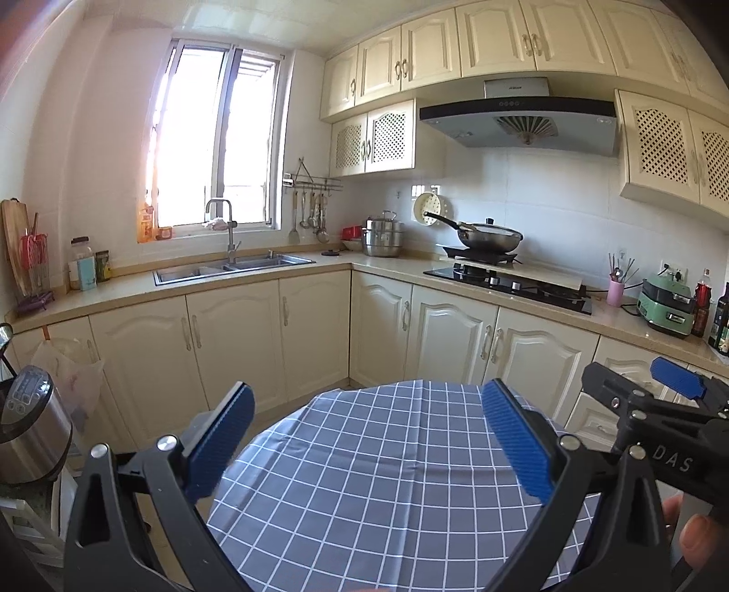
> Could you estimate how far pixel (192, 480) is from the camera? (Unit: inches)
2.3 in
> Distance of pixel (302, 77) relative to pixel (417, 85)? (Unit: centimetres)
95.0 cm
